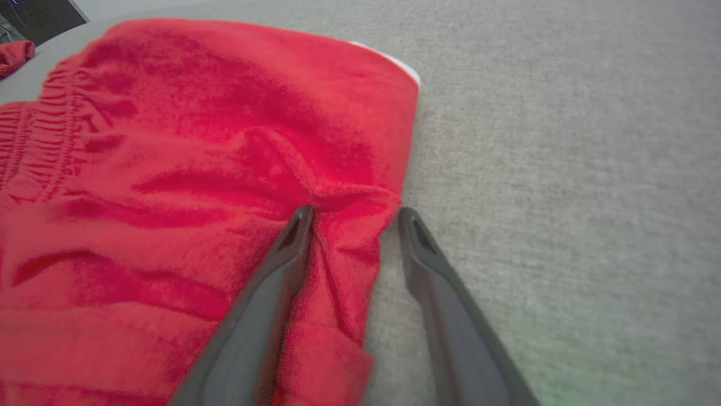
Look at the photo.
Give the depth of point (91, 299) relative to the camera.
Depth: 85 mm.
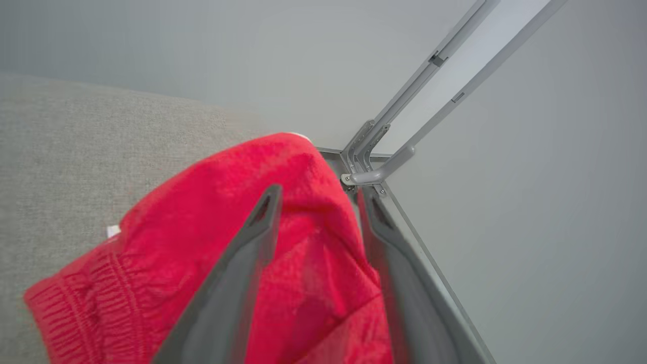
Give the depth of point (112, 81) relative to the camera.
Depth: 437 mm.
